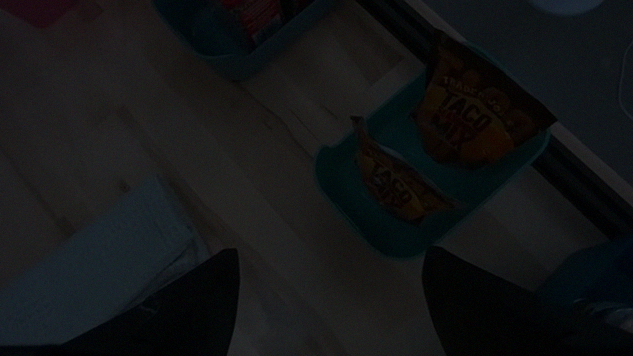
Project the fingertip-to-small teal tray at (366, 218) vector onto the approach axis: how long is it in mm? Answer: 195 millimetres
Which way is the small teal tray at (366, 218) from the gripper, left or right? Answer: right
